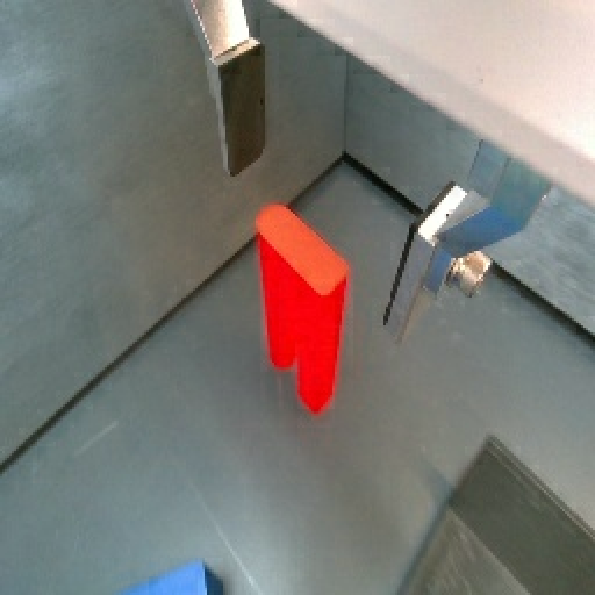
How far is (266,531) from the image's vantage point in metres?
0.214

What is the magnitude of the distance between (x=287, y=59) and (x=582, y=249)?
0.260 meters

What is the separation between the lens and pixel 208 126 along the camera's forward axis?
28.8cm

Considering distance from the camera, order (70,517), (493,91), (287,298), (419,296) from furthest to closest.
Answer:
(70,517), (287,298), (419,296), (493,91)

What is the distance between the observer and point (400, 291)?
0.127m

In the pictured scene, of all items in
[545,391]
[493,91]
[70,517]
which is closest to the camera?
[493,91]

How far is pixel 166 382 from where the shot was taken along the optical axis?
26.0 centimetres

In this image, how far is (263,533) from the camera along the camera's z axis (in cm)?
21.4

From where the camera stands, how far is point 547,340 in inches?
10.61

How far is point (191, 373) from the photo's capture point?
10.34 inches

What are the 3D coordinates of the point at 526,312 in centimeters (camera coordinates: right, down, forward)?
(18.4, 0.7, 28.1)

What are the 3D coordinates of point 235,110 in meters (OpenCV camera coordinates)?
(-0.020, -0.053, 0.134)

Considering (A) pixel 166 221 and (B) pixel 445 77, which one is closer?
(B) pixel 445 77

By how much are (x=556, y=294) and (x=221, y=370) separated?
0.825 ft

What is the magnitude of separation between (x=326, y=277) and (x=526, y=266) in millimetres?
198

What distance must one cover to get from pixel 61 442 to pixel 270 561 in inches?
5.95

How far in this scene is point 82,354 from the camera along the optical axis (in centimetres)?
24.8

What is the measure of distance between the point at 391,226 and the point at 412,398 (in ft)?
0.411

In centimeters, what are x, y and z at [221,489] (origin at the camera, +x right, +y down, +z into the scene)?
(-4.3, 8.8, 22.6)

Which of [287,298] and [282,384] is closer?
[287,298]

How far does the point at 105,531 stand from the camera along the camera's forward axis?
216mm

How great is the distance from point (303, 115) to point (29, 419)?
27.8 centimetres
